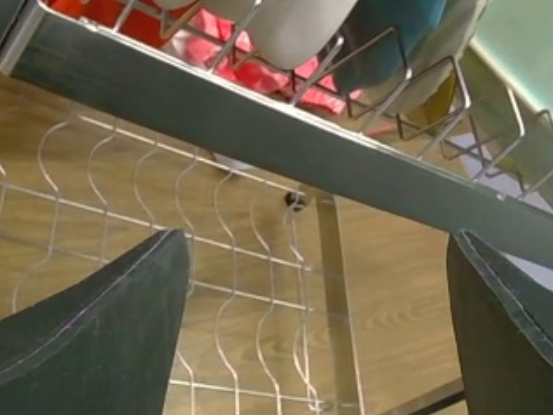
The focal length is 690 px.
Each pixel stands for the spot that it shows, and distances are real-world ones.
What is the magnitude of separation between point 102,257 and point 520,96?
39.8 cm

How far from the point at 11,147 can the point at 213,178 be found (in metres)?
0.194

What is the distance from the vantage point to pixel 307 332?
668 millimetres

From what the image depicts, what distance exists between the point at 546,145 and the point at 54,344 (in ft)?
0.755

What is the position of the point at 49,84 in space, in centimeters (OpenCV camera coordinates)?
(-6.4, -3.5, 19.7)

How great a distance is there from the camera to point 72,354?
0.299 feet

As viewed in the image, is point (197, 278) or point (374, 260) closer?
point (197, 278)

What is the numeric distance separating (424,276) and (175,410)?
377 mm

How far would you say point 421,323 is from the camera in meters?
0.776

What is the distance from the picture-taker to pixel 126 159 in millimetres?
641

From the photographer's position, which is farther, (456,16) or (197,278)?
(197,278)

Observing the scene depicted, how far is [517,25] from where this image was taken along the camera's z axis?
0.295 m

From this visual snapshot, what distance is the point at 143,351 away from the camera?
12.1 cm

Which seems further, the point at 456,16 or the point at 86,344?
the point at 456,16

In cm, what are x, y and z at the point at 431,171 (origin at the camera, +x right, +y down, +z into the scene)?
(5.6, -1.3, 24.3)

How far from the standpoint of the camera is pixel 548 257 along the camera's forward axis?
1.003 ft

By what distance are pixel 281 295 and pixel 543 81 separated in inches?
16.98

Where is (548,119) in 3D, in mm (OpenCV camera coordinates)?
(111, -36, 267)

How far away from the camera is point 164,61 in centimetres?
19.0

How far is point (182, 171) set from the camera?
2.204ft

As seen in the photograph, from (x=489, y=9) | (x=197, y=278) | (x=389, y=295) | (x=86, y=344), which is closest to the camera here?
(x=86, y=344)

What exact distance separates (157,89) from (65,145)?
437 millimetres

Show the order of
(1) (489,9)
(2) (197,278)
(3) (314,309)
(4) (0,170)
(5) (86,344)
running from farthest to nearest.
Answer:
(3) (314,309), (2) (197,278), (4) (0,170), (1) (489,9), (5) (86,344)
